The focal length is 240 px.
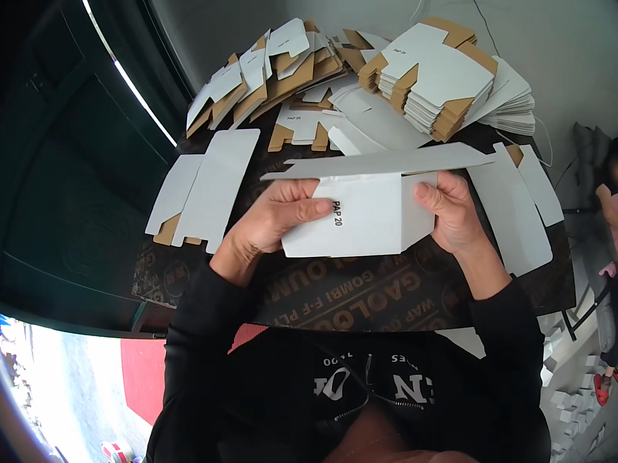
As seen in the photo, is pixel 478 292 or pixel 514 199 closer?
pixel 478 292

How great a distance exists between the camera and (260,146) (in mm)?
429

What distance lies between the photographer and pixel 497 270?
22.4 centimetres

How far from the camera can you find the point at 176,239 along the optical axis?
373 millimetres

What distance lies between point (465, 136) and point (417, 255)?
0.333 metres

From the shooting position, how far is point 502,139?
39.3 cm

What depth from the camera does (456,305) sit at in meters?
0.293

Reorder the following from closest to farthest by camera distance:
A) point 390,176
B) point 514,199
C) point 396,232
point 390,176 < point 396,232 < point 514,199

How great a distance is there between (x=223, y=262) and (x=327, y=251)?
125mm

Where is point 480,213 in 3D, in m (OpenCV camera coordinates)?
(0.296, -0.033, 0.334)

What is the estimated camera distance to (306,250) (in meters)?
0.271

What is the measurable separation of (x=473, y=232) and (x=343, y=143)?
0.814 ft

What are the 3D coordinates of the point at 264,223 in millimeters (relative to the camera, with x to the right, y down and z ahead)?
(-45, -7, 236)

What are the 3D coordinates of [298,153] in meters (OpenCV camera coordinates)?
(-0.022, -0.143, 0.419)

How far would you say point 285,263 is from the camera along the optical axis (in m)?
0.354

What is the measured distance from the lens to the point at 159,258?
1.247 ft

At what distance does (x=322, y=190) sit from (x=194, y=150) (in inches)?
14.98

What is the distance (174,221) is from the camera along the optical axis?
389mm

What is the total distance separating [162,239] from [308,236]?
29.7 cm

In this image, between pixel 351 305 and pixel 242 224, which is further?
pixel 351 305

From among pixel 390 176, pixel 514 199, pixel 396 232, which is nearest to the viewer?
pixel 390 176

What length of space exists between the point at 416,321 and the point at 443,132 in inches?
11.50

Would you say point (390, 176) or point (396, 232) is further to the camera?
point (396, 232)
